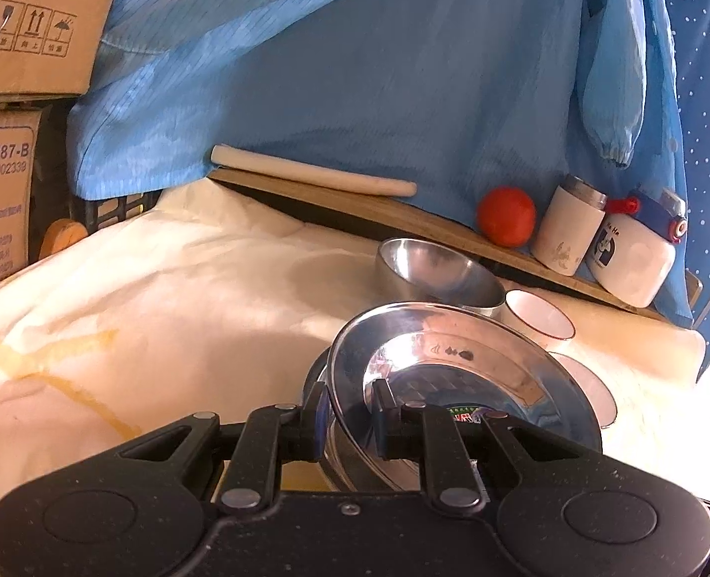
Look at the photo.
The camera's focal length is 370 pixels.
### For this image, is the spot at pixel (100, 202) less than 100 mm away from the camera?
No

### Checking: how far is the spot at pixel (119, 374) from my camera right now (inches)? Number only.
7.0

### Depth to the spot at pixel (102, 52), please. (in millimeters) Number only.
174

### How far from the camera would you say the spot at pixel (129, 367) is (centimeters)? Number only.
18.5

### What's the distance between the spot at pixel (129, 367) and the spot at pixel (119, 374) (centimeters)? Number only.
0.9

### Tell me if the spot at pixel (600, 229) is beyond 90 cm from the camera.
No

